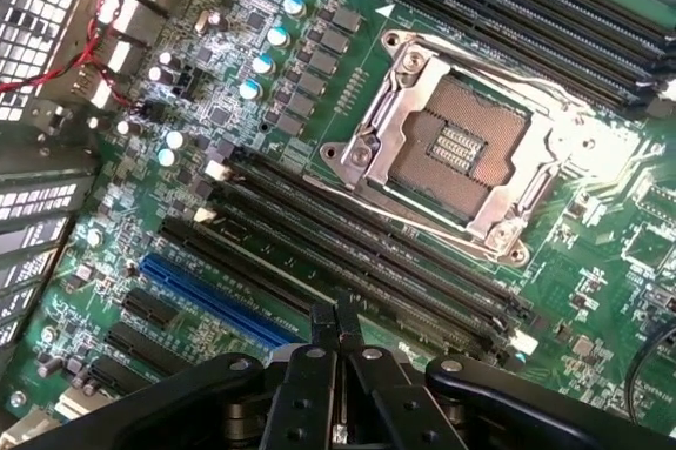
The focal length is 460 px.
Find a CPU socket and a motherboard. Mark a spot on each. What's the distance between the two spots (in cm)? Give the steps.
CPU socket: at (460, 143), depth ≈ 20.1 cm
Motherboard: at (406, 122), depth ≈ 20.1 cm
Offset across the image ≈ 2.5 cm
Depth offset = 20.1 - 20.1 = 0.0 cm
Distance = sqrt(offset across the image^2 + depth offset^2) = sqrt(2.5^2 + 0.0^2) = 2.5 cm
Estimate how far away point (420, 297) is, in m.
0.205
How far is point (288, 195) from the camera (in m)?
0.212
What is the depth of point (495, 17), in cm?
19.1
